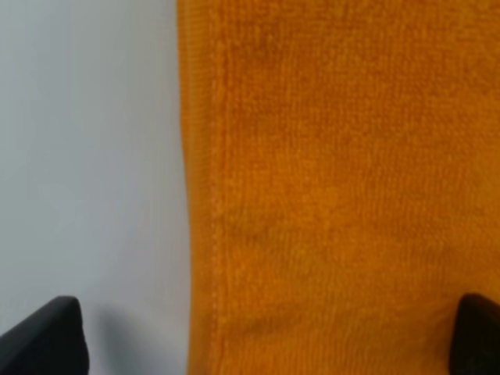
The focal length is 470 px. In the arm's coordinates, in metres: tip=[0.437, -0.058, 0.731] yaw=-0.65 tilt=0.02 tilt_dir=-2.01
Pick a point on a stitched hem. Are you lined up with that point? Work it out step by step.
Stitched hem: pixel (205, 235)
Where the gripper would land: (266, 311)
Error right in the image ≈ -0.015 m
Error up in the image ≈ 0.021 m
Image right, in the arm's axes = (cos(yaw), sin(yaw)) = (cos(-0.65), sin(-0.65)) = (0.796, -0.605)
Image up, in the arm's axes = (-sin(yaw), cos(yaw)) = (0.605, 0.796)
Move = error right * image right + error up * image up = -0.015 * (0.796, -0.605) + 0.021 * (0.605, 0.796) = (0.001, 0.026) m
New position = tip + move = (0.437, -0.058) + (0.001, 0.026) = (0.438, -0.032) m
Length of the move = sqrt(0.001^2 + 0.026^2) = 0.026 m
Lined up (within 0.02 m)? 0.026 >= 0.02, so no
